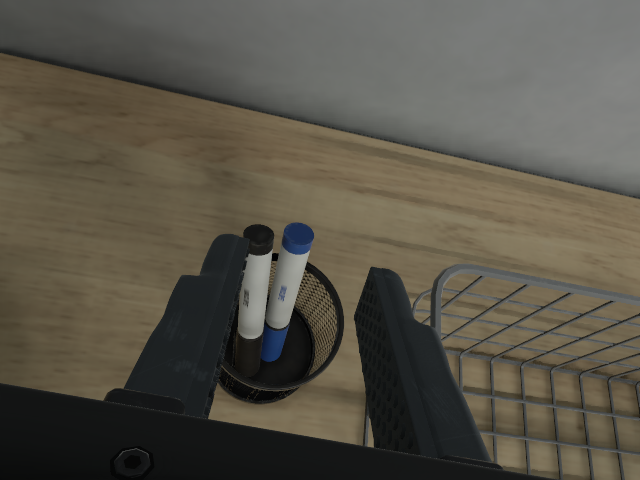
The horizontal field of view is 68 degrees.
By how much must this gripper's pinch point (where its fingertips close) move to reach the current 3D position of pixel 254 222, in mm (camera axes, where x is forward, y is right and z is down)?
(254, -51, -28)

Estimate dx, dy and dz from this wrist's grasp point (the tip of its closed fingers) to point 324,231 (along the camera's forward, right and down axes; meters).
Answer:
(0.265, 0.009, -0.020)

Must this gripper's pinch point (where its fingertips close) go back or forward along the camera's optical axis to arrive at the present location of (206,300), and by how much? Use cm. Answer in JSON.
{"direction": "back", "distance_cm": 4.4}

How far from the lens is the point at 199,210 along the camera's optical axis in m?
0.400

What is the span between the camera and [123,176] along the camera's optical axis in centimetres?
39.8

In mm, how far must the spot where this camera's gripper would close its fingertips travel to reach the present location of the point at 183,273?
247

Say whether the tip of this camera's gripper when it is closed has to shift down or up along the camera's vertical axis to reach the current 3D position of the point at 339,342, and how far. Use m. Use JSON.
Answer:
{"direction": "down", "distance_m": 0.048}

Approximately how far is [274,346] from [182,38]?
26.1cm

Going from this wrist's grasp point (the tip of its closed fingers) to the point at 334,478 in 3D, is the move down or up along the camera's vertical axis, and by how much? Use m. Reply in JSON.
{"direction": "down", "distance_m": 0.017}

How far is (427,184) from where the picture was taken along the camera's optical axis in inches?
18.18

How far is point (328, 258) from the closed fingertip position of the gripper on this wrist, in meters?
0.256

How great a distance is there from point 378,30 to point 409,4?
31 millimetres

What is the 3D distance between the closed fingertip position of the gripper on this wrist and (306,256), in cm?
11.6

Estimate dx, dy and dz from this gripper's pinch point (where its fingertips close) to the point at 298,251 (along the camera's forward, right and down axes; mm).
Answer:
(107, -7, -6)

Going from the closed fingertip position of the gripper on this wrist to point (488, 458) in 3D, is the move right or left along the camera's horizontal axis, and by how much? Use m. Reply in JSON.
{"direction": "right", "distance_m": 0.036}

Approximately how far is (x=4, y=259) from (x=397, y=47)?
0.341 m

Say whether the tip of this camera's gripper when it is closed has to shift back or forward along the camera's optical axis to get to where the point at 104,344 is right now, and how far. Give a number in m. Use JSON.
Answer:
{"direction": "forward", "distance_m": 0.191}

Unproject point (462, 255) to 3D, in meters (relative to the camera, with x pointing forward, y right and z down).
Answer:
(0.438, 0.132, 0.014)

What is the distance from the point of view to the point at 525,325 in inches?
16.62

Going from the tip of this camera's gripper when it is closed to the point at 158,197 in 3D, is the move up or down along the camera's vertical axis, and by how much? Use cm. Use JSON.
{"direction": "up", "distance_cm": 4.8}
